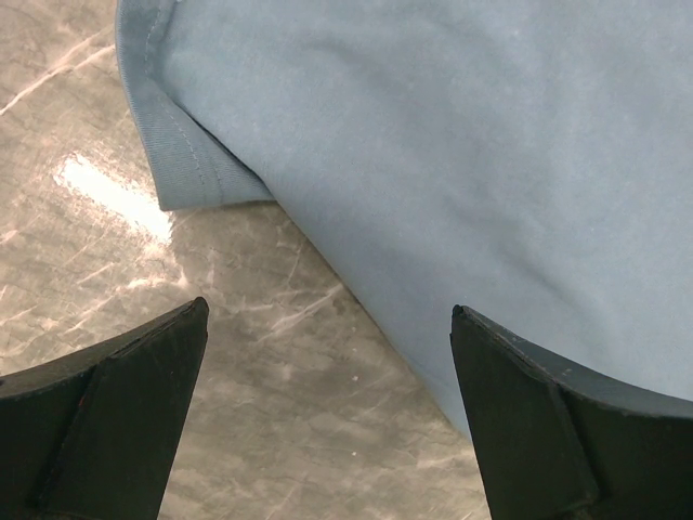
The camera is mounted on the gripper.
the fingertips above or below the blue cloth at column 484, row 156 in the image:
below
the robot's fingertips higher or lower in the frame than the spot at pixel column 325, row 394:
higher
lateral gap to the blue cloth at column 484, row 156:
right by 6.9 cm
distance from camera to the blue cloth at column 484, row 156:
19.4 cm
